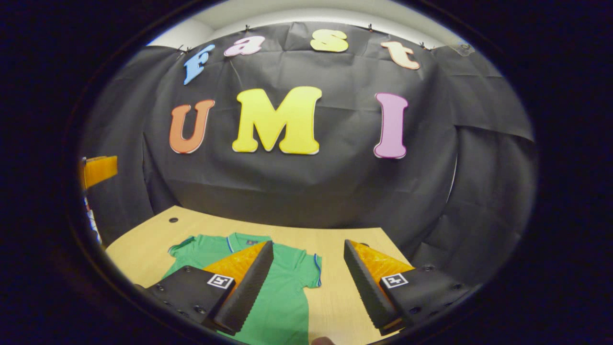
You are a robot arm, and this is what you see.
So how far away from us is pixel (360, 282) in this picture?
approx. 7.9 centimeters
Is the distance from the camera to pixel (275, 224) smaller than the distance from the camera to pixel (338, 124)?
no
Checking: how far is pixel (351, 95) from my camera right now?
approx. 52.7 centimeters
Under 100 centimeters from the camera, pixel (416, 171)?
yes
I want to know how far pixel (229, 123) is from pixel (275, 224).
approx. 53.1 centimeters
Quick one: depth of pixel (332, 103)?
approx. 53.2 centimeters
